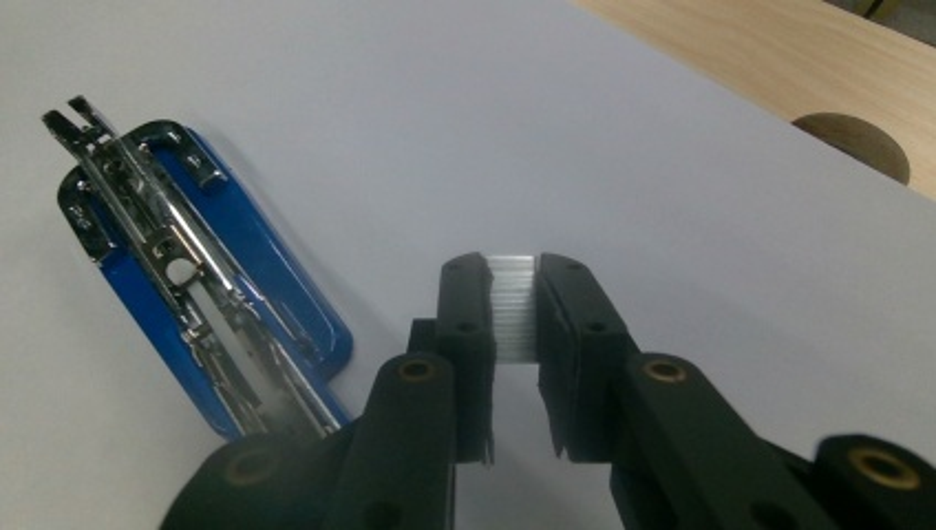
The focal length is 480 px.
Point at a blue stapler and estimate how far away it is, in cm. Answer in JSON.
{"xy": [246, 330], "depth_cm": 13.2}
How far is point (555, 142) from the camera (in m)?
0.19
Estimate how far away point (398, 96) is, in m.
0.21
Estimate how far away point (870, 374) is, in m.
0.14
